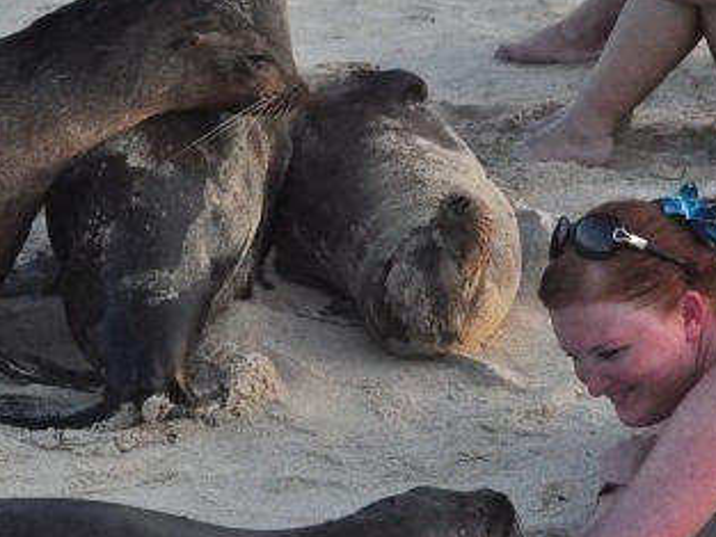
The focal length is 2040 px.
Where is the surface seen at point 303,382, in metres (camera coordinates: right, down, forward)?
(-0.13, 0.27, 4.78)

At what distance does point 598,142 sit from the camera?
627 centimetres

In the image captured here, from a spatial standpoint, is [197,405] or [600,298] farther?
[197,405]

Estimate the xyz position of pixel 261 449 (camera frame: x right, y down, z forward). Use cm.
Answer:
(-21, 39, 436)

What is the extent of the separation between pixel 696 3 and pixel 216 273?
1988 mm

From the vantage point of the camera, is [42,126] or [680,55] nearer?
[42,126]

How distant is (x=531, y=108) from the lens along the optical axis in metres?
6.82

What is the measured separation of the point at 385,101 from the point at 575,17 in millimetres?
1788

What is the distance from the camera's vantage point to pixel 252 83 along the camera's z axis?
17.3 ft

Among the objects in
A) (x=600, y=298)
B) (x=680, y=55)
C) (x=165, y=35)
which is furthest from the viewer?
(x=680, y=55)

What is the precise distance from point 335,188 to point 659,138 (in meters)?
1.48

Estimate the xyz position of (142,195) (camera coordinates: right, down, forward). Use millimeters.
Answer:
(-517, -176, 4902)

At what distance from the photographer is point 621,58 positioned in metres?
6.25

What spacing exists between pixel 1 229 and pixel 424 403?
1.10m

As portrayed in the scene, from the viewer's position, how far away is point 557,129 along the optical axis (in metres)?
6.37

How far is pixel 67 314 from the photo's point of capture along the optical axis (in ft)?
16.1

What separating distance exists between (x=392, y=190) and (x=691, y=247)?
1932 mm

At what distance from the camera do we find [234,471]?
4.23 meters

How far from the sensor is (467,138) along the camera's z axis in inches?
258

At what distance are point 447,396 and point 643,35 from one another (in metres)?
1.91

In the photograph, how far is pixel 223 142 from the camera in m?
5.19

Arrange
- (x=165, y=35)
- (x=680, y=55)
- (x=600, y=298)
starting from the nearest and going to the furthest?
(x=600, y=298), (x=165, y=35), (x=680, y=55)

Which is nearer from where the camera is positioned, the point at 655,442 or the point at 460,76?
the point at 655,442
